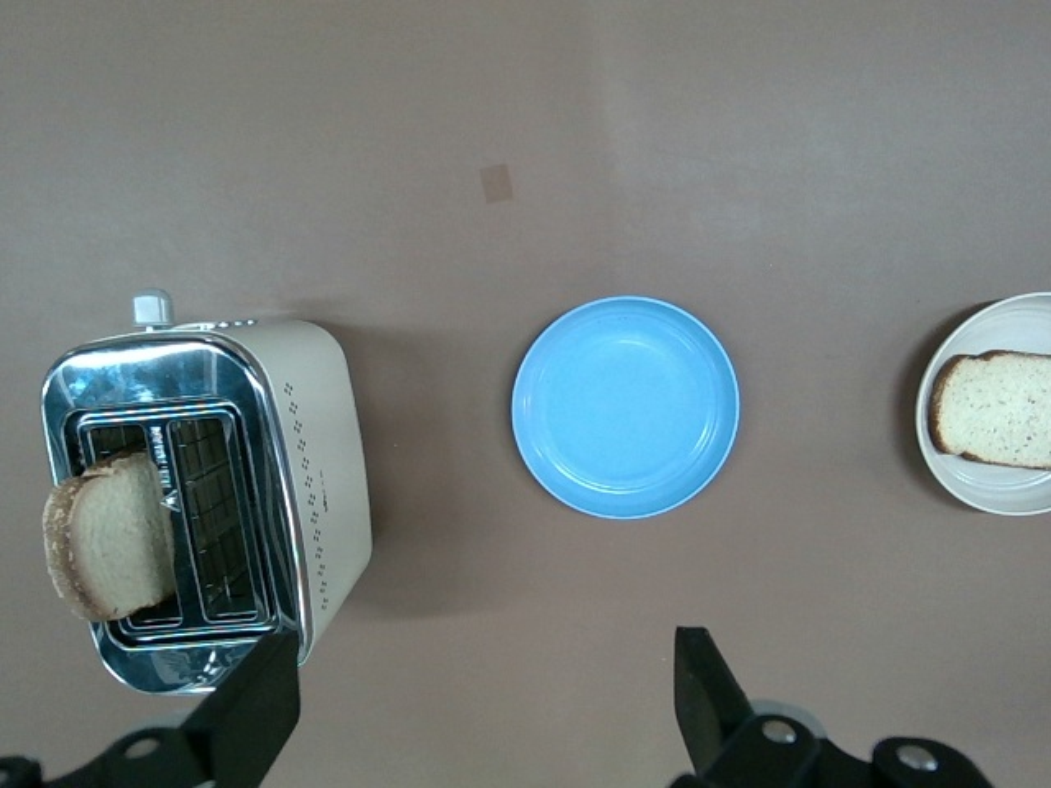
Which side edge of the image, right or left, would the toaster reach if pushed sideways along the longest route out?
Right.
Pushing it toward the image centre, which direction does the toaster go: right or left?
Right.
